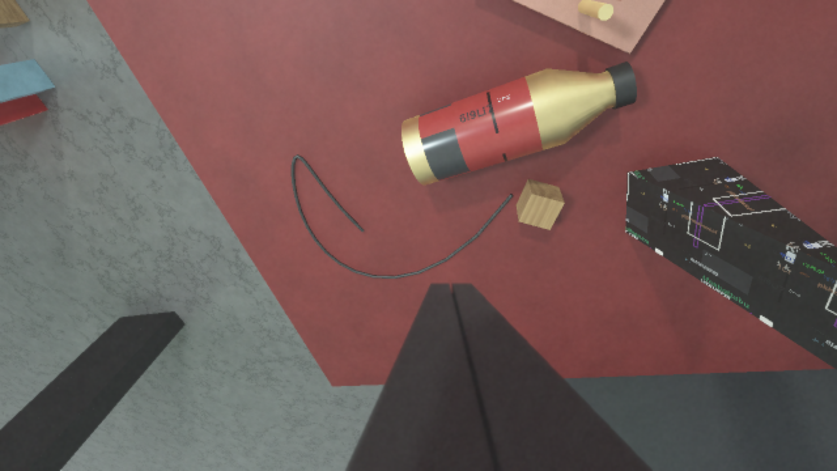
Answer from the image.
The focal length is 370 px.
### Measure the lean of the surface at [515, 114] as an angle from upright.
64 deg

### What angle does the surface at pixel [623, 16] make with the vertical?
90 deg

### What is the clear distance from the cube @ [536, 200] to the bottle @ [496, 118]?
4 cm

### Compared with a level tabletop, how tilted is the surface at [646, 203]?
68 deg

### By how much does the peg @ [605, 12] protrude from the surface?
6 cm

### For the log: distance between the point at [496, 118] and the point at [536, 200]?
9 cm

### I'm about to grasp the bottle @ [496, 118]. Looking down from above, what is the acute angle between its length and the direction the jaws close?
22 deg

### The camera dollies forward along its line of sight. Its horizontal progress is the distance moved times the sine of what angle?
36 deg

